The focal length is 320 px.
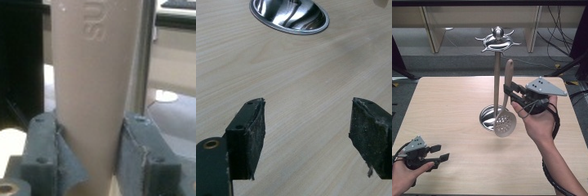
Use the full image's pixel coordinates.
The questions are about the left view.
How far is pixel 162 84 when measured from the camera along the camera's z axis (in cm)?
190.9

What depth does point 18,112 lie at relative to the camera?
5.650 feet

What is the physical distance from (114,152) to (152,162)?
0.024 m

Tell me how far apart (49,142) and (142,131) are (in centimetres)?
2.6

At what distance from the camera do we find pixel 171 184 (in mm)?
77

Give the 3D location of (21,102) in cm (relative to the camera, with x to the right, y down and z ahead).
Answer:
(-42.9, 2.5, 175.0)

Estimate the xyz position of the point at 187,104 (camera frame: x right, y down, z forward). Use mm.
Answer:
(691, 51, 2613)

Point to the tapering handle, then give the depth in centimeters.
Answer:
[93,87], 8.7 centimeters

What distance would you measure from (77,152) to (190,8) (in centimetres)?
181.7

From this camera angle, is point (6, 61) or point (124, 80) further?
point (6, 61)

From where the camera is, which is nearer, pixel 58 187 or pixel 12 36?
pixel 58 187

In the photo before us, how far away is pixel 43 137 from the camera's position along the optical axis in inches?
3.36

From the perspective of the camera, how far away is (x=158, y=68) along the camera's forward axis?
1.887 m

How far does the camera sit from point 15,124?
1.784 m

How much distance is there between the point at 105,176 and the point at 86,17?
5.0cm

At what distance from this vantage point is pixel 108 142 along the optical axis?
0.312 feet

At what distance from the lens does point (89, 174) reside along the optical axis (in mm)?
99

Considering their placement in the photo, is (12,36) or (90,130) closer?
(90,130)
